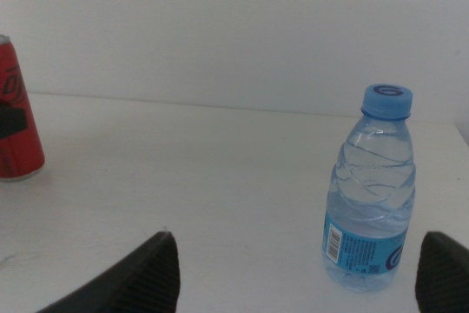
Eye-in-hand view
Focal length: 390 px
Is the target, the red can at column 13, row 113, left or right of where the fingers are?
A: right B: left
B
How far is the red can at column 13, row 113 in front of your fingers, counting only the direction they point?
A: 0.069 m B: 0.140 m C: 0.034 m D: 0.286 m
D
